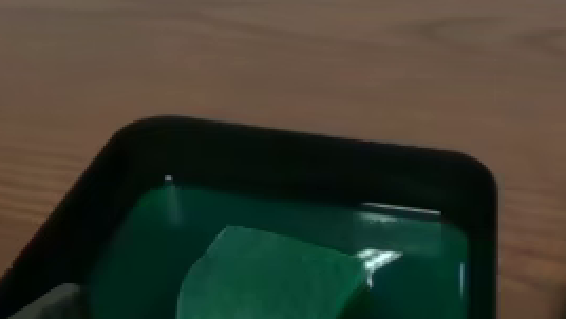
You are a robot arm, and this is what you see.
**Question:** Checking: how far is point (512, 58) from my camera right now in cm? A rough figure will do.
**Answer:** 47

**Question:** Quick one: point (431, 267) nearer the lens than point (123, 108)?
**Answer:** yep

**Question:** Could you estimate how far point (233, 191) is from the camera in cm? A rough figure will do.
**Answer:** 37

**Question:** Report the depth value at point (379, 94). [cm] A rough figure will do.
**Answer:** 44

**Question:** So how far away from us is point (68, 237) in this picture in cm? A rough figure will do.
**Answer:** 32

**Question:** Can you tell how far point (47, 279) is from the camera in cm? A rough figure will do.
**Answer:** 30

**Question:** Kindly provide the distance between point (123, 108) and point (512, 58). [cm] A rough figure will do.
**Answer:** 27

